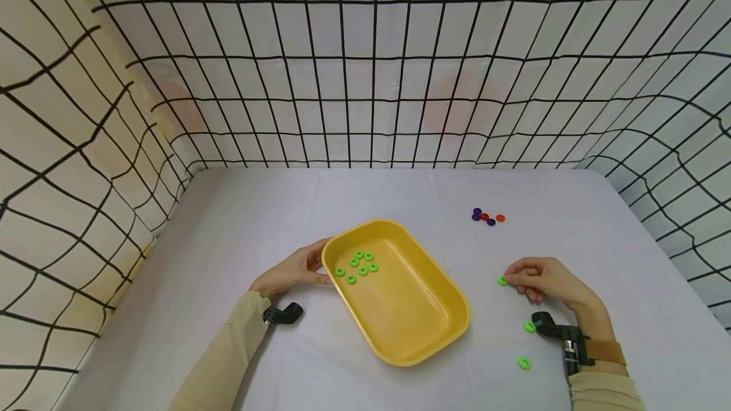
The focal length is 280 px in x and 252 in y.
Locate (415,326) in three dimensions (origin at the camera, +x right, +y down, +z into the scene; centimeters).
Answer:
(8.9, 21.1, 43.8)

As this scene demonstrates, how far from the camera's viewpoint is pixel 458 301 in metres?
0.458

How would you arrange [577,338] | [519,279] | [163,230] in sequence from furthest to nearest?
[163,230]
[519,279]
[577,338]

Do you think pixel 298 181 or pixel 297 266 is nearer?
pixel 297 266

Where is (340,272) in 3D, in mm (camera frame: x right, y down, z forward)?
(-35, 134, 501)

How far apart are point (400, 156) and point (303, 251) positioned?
1.129 feet

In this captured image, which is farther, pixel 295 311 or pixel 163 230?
pixel 163 230

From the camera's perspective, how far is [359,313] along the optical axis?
0.459 metres

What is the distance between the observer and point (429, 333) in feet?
1.412

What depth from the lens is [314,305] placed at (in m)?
0.467

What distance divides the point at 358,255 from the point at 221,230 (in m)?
0.296

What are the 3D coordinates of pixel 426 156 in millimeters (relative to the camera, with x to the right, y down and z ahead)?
(159, -134, 656)

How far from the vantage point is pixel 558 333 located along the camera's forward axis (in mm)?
409

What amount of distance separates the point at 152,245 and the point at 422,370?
21.46 inches

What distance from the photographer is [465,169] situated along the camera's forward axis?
67.6 cm

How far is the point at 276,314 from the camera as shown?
0.424 metres

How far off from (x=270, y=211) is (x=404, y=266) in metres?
0.323

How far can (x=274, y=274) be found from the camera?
447mm

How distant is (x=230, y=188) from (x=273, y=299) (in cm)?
33.2

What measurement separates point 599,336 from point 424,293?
0.239 meters

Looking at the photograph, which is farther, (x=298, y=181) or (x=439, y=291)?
(x=298, y=181)

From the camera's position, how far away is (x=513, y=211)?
592mm

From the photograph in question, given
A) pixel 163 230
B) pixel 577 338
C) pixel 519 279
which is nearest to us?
pixel 577 338
